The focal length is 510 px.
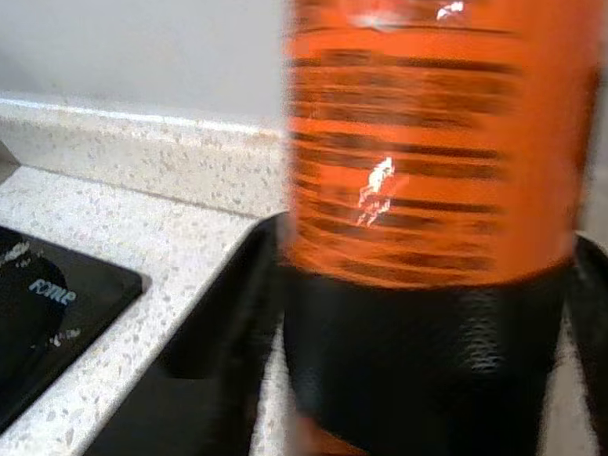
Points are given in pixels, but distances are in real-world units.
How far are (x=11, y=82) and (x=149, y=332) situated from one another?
22.3 cm

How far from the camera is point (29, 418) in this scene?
20.8 centimetres

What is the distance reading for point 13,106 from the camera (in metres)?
0.36

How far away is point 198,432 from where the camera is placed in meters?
0.07

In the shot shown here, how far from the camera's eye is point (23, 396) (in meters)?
0.21

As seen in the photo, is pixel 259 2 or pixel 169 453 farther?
pixel 259 2

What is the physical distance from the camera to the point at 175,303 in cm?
23.6

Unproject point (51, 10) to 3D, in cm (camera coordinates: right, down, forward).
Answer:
(-12.6, -11.0, 28.2)

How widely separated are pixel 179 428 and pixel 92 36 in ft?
0.85

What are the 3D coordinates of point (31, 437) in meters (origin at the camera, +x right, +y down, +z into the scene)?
(-0.101, 0.079, 0.200)

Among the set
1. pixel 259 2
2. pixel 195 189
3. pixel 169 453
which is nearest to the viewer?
pixel 169 453

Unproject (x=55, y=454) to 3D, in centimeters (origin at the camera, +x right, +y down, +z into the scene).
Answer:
(-8.9, 8.2, 19.1)

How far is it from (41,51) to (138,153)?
0.08 metres

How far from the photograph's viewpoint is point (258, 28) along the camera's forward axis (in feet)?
0.70

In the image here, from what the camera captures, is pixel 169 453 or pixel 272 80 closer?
pixel 169 453

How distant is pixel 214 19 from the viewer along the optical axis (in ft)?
0.73

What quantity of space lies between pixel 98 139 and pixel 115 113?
0.065 feet

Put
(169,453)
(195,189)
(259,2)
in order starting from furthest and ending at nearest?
(195,189), (259,2), (169,453)

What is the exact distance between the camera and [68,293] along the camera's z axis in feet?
0.83

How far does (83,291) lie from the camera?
0.25 meters

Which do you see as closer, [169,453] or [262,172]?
[169,453]

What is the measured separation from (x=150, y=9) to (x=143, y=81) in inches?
1.69

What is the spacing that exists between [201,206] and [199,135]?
0.04 metres
